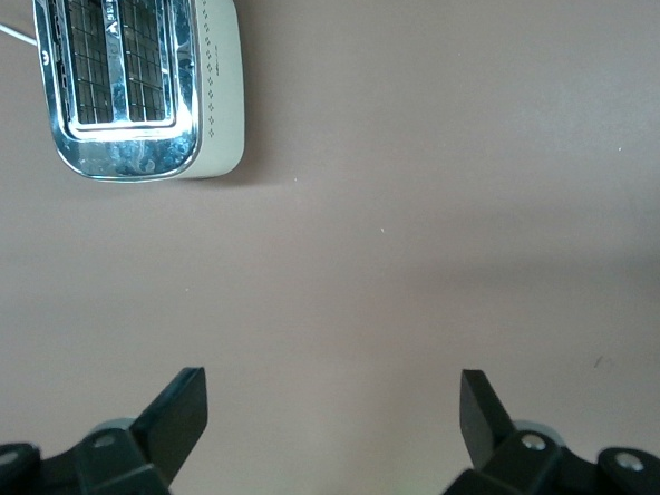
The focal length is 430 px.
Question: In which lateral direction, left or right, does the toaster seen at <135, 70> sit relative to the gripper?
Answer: left

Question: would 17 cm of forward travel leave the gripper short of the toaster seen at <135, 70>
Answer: Yes

